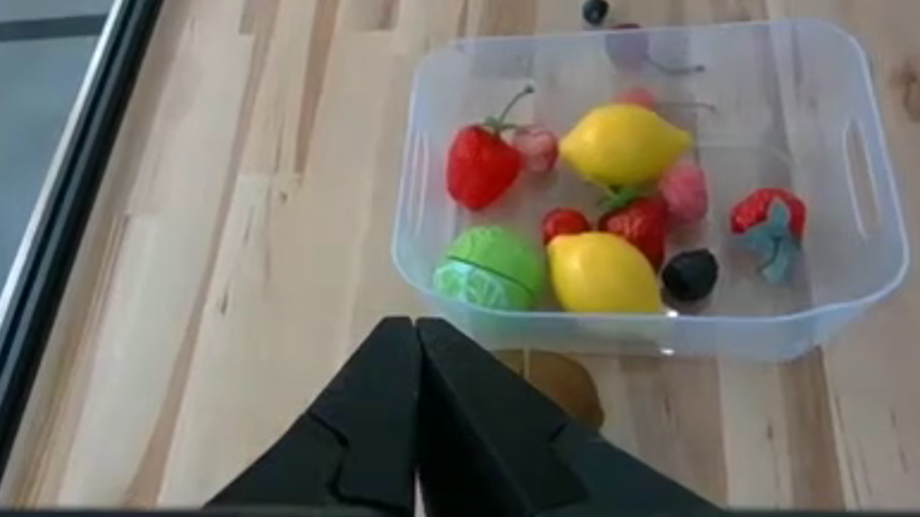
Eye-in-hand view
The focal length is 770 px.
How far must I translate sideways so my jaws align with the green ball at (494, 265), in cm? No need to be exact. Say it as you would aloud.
Six centimetres to the right
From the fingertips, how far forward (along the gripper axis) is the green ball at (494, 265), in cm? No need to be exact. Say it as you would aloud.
Twenty-five centimetres
